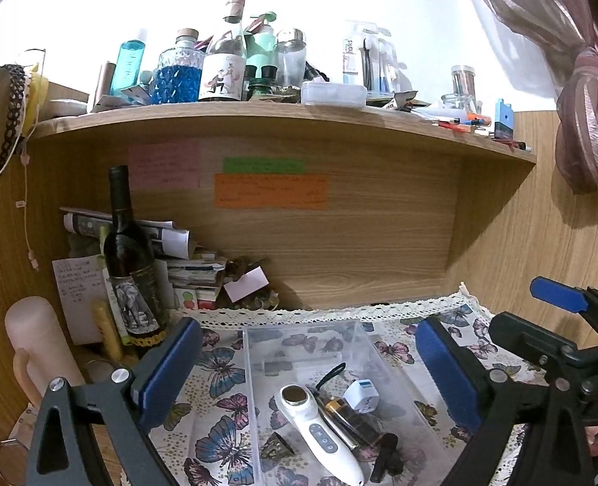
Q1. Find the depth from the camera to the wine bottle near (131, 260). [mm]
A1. 282

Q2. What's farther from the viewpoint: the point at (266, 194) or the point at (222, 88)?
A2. point at (266, 194)

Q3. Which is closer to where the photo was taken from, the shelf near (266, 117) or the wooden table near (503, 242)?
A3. shelf

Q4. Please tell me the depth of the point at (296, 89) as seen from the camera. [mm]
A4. 270

